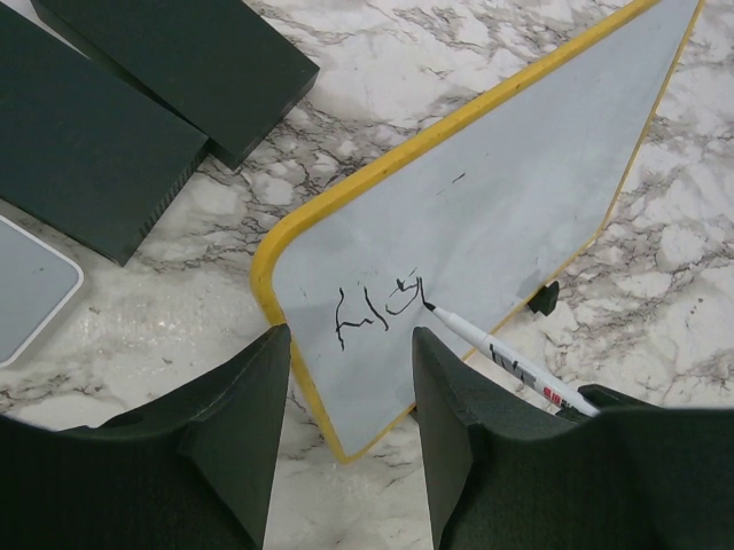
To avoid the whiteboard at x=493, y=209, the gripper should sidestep left.
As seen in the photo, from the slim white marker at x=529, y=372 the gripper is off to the left.
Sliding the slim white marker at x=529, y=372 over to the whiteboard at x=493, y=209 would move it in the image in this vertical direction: up.
